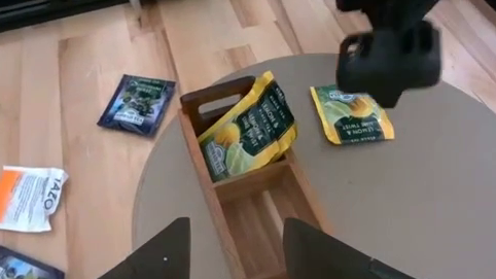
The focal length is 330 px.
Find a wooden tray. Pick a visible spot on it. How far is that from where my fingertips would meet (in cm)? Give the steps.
Where the fingertips would meet: at (241, 231), depth ~ 10.9 cm
Wooden tray: at (254, 199), depth ~ 29.9 cm
Ahead = object depth - fingertip depth = 29.9 - 10.9 = 19.0 cm
Right of the fingertips ~ 3.0 cm
Down from the fingertips ~ 0.3 cm
Straight-line distance = sqrt(ahead**2 + right**2 + down**2) = sqrt(19.0**2 + 3.0**2 + 0.3**2) = 19.2 cm
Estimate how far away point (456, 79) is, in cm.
35.3
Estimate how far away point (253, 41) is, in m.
0.403
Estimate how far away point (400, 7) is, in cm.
19.9
